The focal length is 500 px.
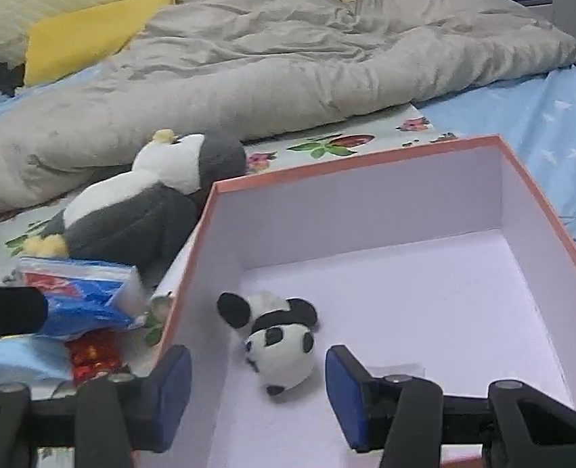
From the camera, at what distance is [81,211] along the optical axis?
1.859 ft

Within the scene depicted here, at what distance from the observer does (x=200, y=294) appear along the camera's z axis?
0.435 metres

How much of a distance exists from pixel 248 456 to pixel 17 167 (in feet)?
2.424

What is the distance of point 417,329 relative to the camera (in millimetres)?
456

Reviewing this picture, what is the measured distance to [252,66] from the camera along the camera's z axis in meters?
0.835

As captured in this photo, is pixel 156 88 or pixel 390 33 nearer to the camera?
pixel 156 88

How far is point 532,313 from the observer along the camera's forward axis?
1.403ft

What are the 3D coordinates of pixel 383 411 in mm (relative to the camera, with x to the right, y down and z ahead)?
(18, 34, 91)

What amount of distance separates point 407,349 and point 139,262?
320 mm

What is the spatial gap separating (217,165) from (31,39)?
1.599 metres

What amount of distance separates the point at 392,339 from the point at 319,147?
0.368m

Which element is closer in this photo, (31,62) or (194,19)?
(194,19)

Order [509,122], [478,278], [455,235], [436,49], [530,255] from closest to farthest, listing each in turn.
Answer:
[530,255] < [478,278] < [455,235] < [509,122] < [436,49]

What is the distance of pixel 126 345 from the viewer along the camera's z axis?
52.6 cm

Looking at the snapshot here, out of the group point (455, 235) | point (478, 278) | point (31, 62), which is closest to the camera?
point (478, 278)

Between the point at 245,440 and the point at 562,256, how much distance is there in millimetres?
297

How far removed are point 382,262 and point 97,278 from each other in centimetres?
30.5

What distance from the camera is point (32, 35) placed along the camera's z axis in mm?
1738

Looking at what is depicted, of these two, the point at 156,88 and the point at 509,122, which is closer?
the point at 509,122

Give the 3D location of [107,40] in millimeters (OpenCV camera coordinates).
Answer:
(-656, -717, 1667)

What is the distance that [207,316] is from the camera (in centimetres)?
44.2

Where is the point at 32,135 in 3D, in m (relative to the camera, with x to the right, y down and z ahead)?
(-0.482, -0.188, 0.852)

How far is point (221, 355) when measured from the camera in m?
0.455
